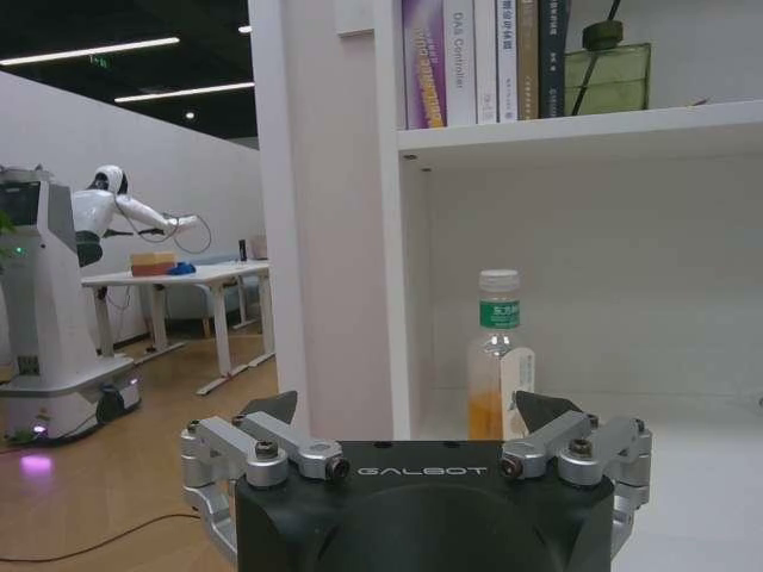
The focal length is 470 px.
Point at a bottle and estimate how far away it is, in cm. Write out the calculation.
Pixel: (502, 370)
Edge pixels: (469, 354), (533, 354)
Span in pixels = 533 - 469 = 64 px
Physical span ≈ 6.5 cm
Depth = focal length · physical span / span in pixels = 470 · 6.5 / 64 = 47.7 cm
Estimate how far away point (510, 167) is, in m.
0.622
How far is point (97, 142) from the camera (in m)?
4.264
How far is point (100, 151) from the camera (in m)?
4.286
